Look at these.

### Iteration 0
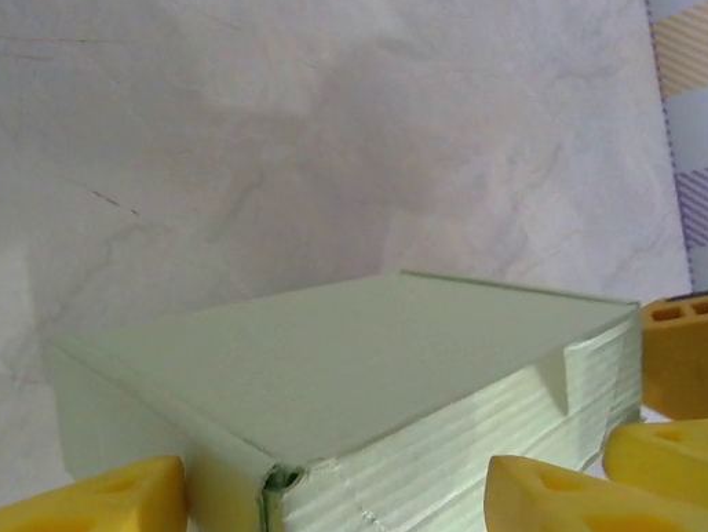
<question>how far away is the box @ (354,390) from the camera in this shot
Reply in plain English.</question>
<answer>10.8 cm.</answer>
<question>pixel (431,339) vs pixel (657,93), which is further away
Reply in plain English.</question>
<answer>Pixel (657,93) is farther.</answer>
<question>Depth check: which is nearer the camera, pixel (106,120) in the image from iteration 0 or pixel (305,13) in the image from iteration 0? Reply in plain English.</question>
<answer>Pixel (106,120) in the image from iteration 0 is nearer.</answer>
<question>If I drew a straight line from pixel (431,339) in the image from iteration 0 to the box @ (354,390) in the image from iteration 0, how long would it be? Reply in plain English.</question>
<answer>Close to 4.0 cm.</answer>

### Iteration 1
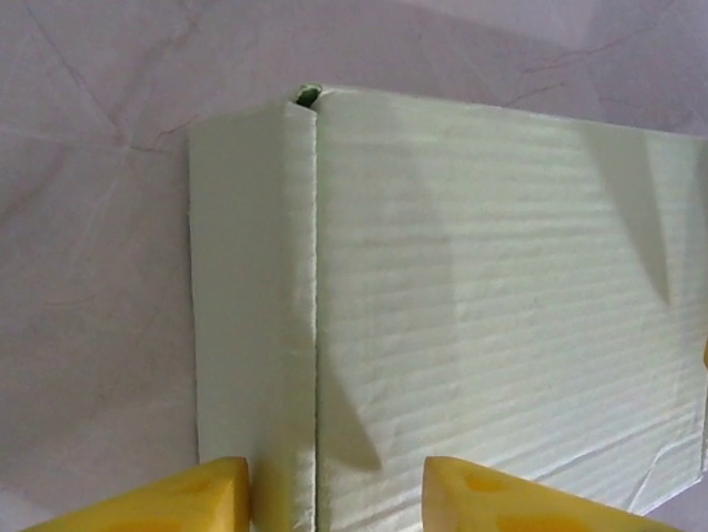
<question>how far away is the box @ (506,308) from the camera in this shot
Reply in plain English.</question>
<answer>10.9 cm, roughly.</answer>
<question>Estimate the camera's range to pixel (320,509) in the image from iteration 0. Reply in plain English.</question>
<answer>8.1 cm.</answer>
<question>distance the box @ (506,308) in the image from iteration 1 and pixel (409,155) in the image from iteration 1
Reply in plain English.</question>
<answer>It's about 3.9 cm.</answer>
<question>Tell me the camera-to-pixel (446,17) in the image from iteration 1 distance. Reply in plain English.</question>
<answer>I'd say 14.3 cm.</answer>
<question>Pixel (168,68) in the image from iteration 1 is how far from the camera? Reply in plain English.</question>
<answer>Approximately 10.4 cm.</answer>
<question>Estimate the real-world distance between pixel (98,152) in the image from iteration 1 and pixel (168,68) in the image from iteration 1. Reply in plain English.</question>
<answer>~2.1 cm</answer>
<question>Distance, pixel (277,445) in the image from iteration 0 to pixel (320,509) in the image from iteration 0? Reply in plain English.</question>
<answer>Just about 1.2 cm.</answer>
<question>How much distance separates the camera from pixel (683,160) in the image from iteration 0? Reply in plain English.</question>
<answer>63.4 cm or so.</answer>
